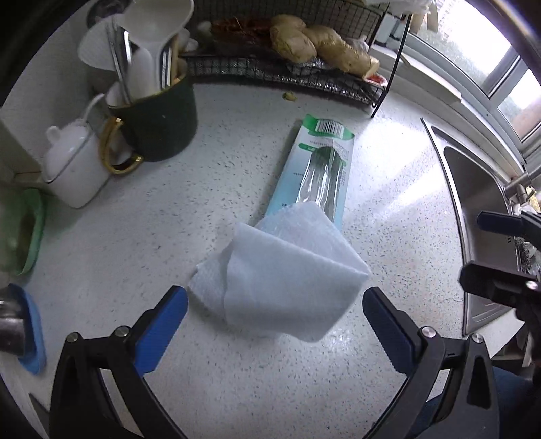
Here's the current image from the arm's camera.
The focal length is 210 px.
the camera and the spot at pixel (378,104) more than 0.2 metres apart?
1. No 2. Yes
2
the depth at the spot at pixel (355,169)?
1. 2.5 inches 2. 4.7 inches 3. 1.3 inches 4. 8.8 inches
4
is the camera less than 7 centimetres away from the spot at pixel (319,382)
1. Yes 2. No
2
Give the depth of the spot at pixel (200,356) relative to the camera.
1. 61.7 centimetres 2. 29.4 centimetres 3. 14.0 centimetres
3
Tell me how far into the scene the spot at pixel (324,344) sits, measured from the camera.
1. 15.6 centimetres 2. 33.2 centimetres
1
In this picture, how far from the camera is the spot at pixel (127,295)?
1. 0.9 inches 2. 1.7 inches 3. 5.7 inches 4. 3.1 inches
3
